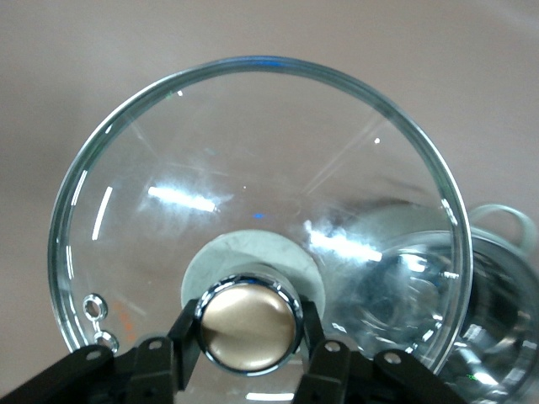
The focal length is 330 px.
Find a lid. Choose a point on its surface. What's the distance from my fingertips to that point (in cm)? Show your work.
Where the fingertips would meet: at (251, 328), depth ~ 16.4 cm
Lid: at (203, 184), depth ~ 23.1 cm
Ahead = object depth - fingertip depth = 23.1 - 16.4 = 6.7 cm
Right of the fingertips ~ -3.8 cm
Down from the fingertips ~ -7.7 cm
Straight-line distance = sqrt(ahead**2 + right**2 + down**2) = sqrt(6.7**2 + (-3.8)**2 + (-7.7)**2) = 10.9 cm
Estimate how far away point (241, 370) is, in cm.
13.6
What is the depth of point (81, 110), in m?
0.446
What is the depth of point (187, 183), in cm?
22.5
